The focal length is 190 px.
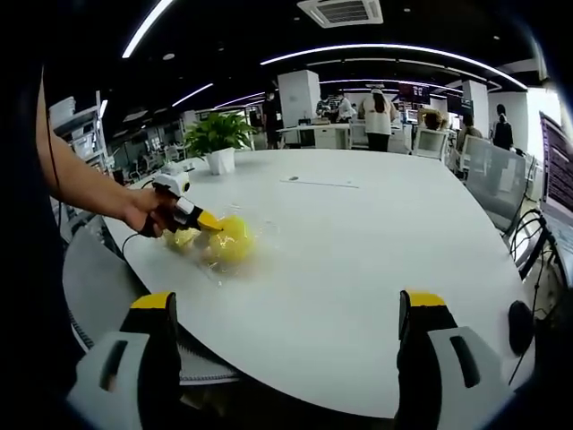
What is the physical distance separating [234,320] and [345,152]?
3.646ft

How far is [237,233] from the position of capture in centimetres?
32.5

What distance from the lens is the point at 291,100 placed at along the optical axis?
498.9 centimetres

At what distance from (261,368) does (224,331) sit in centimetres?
7.6

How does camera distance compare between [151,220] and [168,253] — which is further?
[168,253]

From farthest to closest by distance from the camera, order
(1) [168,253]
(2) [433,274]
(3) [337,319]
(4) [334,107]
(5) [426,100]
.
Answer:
(4) [334,107] > (5) [426,100] > (1) [168,253] > (2) [433,274] > (3) [337,319]

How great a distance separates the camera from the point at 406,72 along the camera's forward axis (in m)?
3.705

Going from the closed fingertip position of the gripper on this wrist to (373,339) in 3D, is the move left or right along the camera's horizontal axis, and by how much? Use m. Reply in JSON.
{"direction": "right", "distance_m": 0.092}

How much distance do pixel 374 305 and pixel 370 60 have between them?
18.753 ft

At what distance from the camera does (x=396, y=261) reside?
286 mm

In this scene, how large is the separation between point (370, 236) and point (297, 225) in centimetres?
16.5

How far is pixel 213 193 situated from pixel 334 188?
0.462 metres

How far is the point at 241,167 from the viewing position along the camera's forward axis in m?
1.053

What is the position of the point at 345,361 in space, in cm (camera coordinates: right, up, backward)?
(6.4, -16.8, -15.7)

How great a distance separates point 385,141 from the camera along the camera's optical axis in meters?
2.341

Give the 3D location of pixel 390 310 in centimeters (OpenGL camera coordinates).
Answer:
(14.0, -13.4, -20.5)

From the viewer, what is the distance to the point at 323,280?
0.914 ft

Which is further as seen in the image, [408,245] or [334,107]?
[334,107]

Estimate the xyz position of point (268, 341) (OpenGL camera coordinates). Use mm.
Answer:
(-25, -161, -194)

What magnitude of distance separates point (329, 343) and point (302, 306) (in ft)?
0.228

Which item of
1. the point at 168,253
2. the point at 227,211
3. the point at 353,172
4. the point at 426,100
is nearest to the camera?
the point at 168,253

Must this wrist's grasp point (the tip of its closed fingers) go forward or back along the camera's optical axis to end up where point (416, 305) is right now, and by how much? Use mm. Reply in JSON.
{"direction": "back", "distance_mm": 54}

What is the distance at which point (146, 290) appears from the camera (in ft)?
0.900

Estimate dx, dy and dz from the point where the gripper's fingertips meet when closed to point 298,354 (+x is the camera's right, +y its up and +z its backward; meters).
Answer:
(0.001, -0.111, -0.047)

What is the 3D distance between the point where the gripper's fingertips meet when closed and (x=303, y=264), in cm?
19.3

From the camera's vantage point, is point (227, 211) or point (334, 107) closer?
point (227, 211)

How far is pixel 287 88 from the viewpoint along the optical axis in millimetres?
4829
